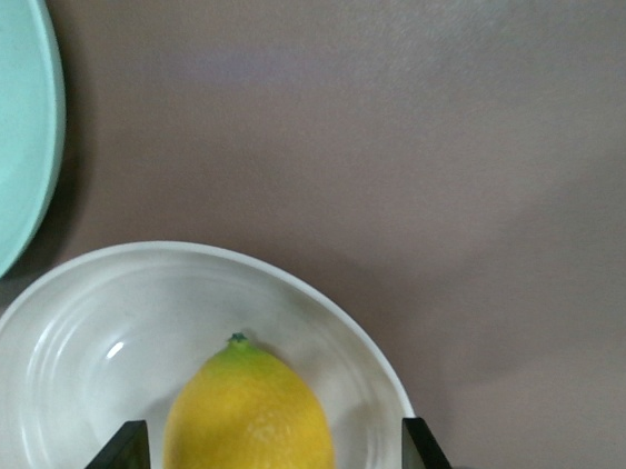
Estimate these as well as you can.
Operator: how far should the hand go to the side and up or down to be in front of the beige plate seen at (59, 368)
Robot: 0.096 m left and 0.014 m up
Operator: Sideways move to line up with the lemon seen at (249, 439), please.
Robot: 0.007 m left
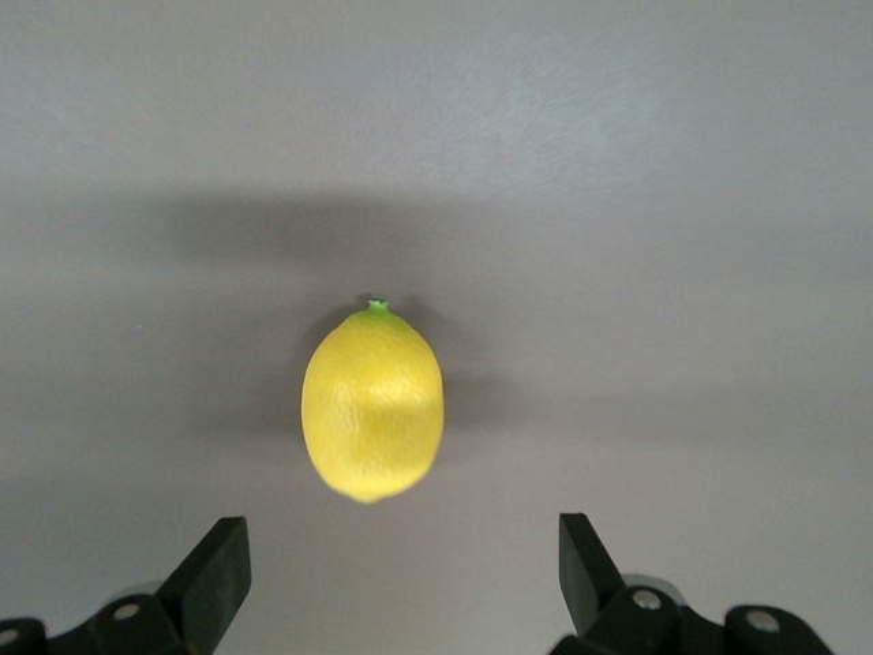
Operator: how far should the hand go to the side and up or down to be in front of the lemon seen at (374, 403)
Robot: 0.015 m left and 0.025 m up
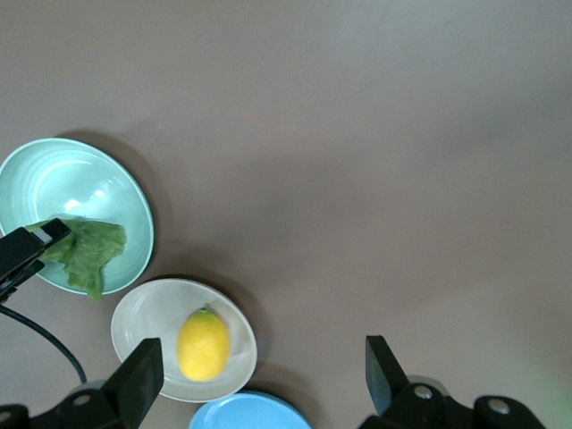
Operator: how far should the hand go to the side and up or down to be in front of the lemon seen at (203, 343)
Robot: 0.084 m left and 0.112 m down
